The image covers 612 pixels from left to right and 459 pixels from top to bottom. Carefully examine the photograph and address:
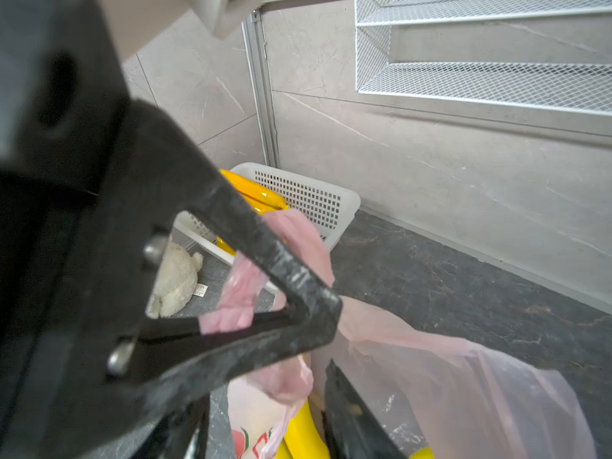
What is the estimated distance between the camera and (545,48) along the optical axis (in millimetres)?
372

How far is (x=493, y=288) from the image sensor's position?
1.609 feet

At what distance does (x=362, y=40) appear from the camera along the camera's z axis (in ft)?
1.281

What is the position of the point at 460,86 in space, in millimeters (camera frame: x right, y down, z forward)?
(201, -178, 374)

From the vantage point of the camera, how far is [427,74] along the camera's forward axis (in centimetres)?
41.8

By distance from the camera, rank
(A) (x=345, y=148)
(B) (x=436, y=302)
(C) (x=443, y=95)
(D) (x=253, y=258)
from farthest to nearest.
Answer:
(A) (x=345, y=148) > (B) (x=436, y=302) > (C) (x=443, y=95) > (D) (x=253, y=258)

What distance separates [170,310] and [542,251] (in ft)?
2.193

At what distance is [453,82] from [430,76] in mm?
39

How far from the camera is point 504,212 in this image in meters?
0.504

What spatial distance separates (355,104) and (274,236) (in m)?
0.567

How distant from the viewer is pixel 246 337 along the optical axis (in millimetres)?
70

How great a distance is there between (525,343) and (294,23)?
67.8 cm

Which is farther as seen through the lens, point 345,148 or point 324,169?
point 324,169

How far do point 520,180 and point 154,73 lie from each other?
681 mm

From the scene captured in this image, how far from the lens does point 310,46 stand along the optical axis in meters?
0.563

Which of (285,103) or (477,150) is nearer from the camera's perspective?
(477,150)

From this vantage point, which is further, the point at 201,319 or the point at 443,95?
the point at 443,95

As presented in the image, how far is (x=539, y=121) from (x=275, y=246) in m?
0.501

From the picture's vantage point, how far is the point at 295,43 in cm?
58.2

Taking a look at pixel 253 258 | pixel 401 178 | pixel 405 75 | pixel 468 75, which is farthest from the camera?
pixel 401 178

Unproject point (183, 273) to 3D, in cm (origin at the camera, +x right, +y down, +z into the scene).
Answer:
(-23.7, 7.9, 46.5)

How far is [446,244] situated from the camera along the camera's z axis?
56.6 centimetres

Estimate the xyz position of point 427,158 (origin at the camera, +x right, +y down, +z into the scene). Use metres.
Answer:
(0.228, -0.128, 0.536)
